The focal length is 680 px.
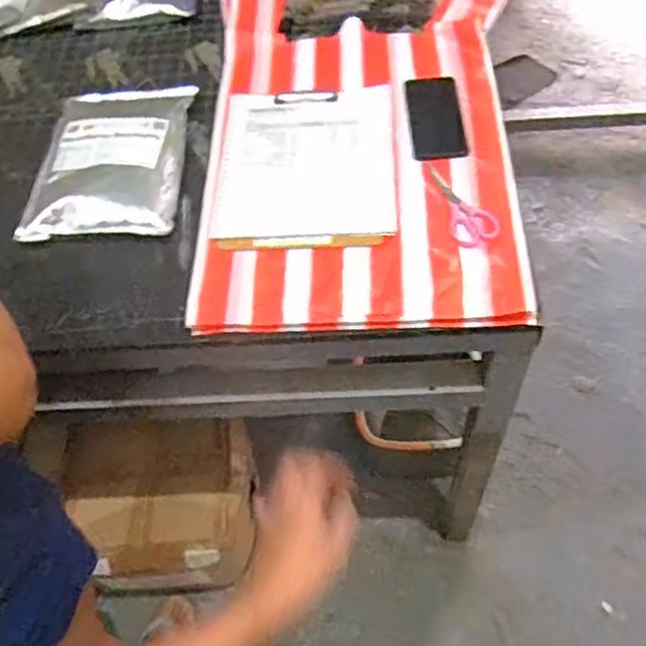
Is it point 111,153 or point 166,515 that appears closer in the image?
point 111,153

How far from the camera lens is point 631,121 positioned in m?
2.105

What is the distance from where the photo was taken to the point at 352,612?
4.765ft

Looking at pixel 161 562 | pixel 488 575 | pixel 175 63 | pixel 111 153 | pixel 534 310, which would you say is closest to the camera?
pixel 534 310

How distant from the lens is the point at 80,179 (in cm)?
91.6

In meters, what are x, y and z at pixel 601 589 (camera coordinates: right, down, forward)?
(0.573, 0.548, 1.402)

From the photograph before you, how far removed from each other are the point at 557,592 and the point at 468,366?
76.6 centimetres

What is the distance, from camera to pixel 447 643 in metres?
1.377

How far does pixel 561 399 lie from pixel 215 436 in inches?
36.88

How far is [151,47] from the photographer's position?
1127mm

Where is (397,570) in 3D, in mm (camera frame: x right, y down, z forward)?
(161, 540, 1491)

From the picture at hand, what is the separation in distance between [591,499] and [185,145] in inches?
44.48

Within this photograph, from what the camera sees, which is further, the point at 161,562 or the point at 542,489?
the point at 542,489

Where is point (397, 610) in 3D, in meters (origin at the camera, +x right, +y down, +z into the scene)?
(0.156, 0.604, 1.438)

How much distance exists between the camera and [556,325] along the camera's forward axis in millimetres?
1795

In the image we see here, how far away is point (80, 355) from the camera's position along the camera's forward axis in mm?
838

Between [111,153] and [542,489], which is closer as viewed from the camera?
[111,153]

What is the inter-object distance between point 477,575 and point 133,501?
730 millimetres

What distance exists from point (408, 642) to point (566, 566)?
0.368 meters

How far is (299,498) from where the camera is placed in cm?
65.0

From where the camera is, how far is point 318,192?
0.917m

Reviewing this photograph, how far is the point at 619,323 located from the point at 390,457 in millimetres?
737

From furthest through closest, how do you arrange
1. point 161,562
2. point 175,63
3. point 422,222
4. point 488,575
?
point 488,575, point 161,562, point 175,63, point 422,222
